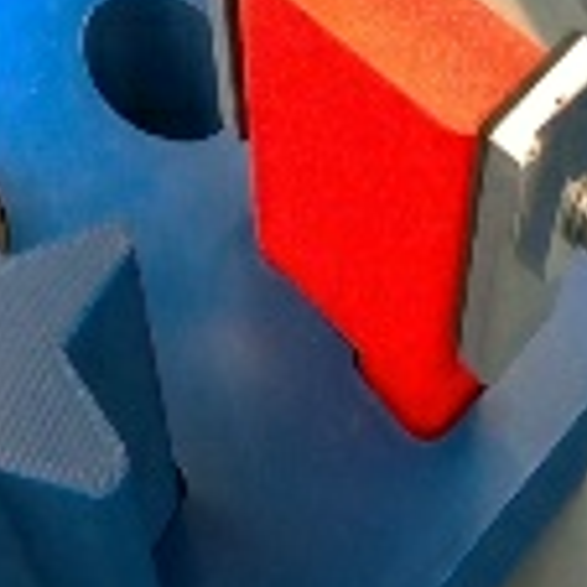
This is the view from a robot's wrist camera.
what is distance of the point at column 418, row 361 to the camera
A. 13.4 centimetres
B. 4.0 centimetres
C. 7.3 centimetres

A

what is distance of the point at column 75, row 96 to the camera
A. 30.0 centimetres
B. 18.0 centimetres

B

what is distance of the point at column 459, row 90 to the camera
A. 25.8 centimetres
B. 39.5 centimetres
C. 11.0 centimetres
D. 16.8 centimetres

C

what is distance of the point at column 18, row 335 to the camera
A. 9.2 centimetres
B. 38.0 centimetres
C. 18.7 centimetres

A

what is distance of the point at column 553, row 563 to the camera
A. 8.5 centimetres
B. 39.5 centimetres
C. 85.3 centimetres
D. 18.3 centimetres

D

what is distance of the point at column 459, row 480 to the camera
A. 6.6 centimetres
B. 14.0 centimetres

B

